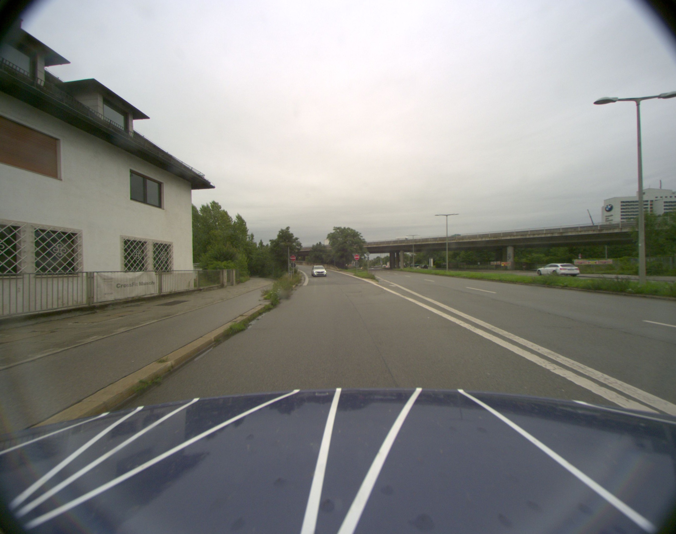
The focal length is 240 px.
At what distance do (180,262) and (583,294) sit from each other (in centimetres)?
2013

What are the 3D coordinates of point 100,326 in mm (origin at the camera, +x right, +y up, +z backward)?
(-6204, -1459, -6163)

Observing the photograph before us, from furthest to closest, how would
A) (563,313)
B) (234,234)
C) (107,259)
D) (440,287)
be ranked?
(234,234) → (440,287) → (107,259) → (563,313)

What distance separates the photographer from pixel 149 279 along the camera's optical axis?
365 inches

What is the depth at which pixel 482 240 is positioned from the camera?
5635 centimetres

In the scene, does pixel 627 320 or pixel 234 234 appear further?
pixel 234 234

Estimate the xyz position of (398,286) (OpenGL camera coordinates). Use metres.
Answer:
(4.18, -1.17, -16.67)

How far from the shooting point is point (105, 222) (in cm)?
948

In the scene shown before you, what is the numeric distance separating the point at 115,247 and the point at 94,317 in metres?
4.20

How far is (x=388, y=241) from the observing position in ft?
235

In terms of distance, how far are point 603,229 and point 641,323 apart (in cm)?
5081

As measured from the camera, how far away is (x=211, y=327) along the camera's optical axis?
20.6ft

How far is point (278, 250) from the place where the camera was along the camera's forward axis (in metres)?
30.4

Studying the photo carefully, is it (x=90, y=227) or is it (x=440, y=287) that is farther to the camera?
(x=440, y=287)

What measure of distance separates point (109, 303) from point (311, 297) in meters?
7.98

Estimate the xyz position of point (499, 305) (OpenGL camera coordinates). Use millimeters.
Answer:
(5945, -1344, -8796)

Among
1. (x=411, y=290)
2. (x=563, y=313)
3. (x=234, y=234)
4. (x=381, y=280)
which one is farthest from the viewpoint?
(x=234, y=234)

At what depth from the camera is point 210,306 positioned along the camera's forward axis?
9.15 m

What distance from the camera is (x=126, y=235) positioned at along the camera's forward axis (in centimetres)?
1029

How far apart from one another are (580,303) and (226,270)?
714 inches

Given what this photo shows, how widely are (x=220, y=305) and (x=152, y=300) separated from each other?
264 cm

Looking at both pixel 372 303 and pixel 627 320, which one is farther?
pixel 372 303

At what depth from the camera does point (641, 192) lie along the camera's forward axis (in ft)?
33.1
